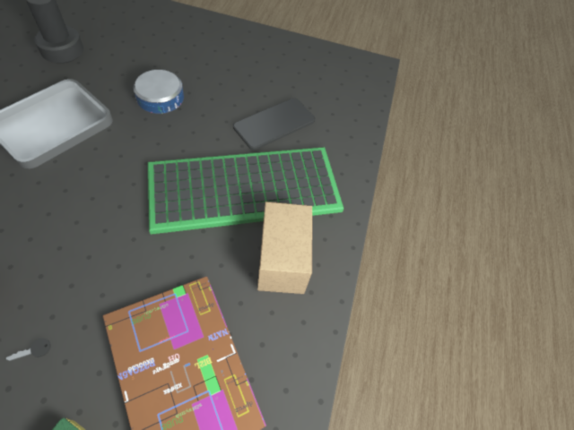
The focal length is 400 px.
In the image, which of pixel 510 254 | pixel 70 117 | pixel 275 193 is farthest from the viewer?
pixel 510 254

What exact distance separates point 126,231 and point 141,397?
23.9 cm

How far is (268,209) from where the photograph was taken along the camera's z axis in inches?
22.14

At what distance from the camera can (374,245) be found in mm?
1508

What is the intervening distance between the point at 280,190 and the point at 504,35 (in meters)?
2.32

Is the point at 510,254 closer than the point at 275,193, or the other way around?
the point at 275,193

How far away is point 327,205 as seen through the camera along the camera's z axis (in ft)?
2.13

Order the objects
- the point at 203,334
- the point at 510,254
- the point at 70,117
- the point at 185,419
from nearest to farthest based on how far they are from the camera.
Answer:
the point at 185,419, the point at 203,334, the point at 70,117, the point at 510,254

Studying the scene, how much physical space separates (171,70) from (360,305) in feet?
3.14

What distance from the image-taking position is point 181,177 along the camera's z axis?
2.117 ft

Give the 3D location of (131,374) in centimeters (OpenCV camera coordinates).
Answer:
(-18.8, 19.3, 48.9)

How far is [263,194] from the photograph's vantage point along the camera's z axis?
0.64 metres

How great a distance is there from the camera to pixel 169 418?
0.47 m

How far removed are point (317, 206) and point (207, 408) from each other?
1.074 ft

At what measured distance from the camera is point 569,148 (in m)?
1.89

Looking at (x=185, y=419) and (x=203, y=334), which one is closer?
(x=185, y=419)

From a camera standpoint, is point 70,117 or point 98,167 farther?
point 70,117

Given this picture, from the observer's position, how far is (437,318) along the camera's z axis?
1.38 metres

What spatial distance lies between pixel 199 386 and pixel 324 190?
0.34 m

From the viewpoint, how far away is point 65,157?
665 millimetres

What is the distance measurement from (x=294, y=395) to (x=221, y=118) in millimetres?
486

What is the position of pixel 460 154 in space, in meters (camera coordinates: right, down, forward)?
(0.771, -0.269, 1.795)

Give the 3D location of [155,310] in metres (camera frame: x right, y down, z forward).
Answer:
(-0.173, 0.126, 0.533)
